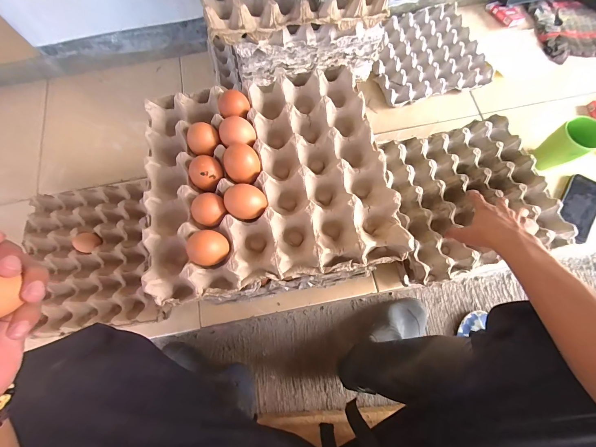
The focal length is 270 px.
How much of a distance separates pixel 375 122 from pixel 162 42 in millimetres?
669

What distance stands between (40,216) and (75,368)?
485mm

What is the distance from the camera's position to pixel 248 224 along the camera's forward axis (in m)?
0.337

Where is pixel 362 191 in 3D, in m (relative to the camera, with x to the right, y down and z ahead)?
(0.086, -0.043, 0.363)

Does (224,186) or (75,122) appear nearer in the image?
(224,186)

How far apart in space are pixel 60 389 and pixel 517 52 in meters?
1.219

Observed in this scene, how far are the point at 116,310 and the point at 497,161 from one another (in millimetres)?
864

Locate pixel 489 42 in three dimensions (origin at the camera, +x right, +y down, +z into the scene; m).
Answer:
(0.569, -0.536, 0.806)

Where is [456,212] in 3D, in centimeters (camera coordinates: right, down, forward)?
(32.0, -2.3, 54.7)

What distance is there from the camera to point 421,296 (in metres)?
0.713

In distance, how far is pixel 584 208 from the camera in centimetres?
64.1

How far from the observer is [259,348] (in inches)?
27.36

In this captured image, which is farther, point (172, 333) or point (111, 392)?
point (172, 333)

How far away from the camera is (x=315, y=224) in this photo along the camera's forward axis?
12.93 inches

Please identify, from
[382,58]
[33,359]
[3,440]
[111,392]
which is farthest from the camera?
[382,58]

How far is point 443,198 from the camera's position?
570 millimetres

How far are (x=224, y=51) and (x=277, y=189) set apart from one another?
61.1 centimetres

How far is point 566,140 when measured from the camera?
0.601 meters

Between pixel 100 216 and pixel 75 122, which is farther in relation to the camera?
pixel 75 122

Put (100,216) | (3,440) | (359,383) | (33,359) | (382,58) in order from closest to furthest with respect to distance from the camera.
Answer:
(3,440) → (33,359) → (359,383) → (100,216) → (382,58)

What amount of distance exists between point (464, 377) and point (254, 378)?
48.7cm

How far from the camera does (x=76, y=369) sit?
303 mm

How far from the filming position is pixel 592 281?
27.57 inches
